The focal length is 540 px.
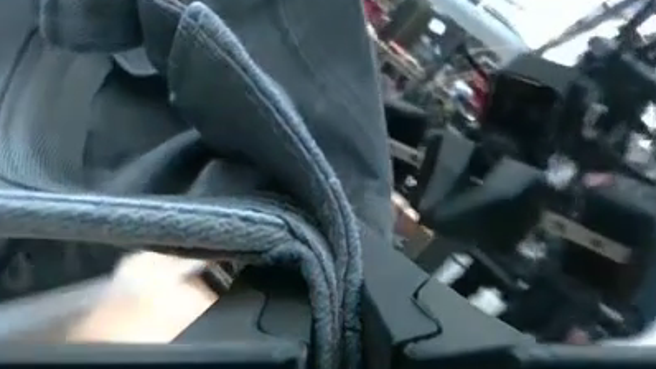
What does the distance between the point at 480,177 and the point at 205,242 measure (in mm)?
313

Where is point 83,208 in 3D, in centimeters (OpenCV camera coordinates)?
(-3.4, 0.3, 7.2)

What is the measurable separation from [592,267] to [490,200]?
7.2cm

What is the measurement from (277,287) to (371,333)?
0.53 inches

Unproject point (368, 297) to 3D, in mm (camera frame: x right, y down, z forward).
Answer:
(5, 15, 73)

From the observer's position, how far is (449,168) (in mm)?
349

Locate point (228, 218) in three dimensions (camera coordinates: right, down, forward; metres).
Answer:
(-0.015, 0.005, 0.076)

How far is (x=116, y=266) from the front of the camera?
1.519ft

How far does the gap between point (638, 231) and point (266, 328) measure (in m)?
0.31

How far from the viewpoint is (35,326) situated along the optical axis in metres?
0.35

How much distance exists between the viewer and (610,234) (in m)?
0.32

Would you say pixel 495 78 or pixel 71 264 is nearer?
pixel 495 78

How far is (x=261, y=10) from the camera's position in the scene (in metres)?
0.13

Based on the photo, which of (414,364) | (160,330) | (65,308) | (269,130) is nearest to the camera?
(414,364)

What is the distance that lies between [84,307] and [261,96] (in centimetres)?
32.4

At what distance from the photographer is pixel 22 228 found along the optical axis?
0.07 meters

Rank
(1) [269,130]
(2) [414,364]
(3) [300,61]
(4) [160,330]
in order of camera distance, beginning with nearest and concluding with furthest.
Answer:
(2) [414,364] < (1) [269,130] < (3) [300,61] < (4) [160,330]

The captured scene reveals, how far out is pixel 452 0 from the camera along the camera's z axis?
4451 millimetres

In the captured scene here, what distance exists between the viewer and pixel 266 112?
86mm

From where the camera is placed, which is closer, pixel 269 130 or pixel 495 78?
pixel 269 130

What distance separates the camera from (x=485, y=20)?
172.66 inches

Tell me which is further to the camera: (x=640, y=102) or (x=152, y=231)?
(x=640, y=102)

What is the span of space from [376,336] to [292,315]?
0.039 ft
